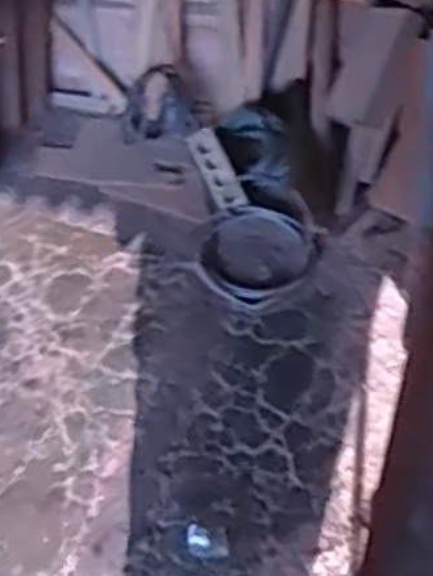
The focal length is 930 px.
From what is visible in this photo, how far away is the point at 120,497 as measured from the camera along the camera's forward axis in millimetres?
1522

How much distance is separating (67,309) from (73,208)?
25.7cm

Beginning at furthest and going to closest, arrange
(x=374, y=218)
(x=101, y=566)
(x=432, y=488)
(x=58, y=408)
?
(x=374, y=218) → (x=58, y=408) → (x=101, y=566) → (x=432, y=488)

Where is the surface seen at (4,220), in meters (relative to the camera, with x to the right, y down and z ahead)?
(-0.435, -0.140, 1.911)

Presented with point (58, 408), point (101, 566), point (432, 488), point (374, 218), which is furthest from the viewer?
point (374, 218)

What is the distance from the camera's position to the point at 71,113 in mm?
2080

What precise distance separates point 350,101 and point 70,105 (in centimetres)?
62.7

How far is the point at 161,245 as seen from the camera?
1.853 metres

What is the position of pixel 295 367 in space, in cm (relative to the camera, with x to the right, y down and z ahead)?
(14.0, 13.9, 168.0)

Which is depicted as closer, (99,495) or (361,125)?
(99,495)

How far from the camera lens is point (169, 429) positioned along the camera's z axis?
1.599 metres

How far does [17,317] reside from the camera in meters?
1.753

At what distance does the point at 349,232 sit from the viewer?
1845 mm

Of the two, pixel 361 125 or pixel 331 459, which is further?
pixel 361 125

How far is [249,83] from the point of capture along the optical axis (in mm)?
2063

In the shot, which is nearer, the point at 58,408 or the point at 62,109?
the point at 58,408

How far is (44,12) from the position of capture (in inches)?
74.59

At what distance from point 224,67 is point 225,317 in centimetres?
63.2

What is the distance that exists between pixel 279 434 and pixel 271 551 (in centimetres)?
20.7

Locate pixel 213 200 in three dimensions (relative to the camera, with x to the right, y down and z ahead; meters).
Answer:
(-0.005, -0.176, 1.867)

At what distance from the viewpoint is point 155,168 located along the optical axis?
75.78 inches

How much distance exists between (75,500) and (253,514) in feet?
0.920

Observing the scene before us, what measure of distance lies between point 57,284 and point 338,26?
82.5cm
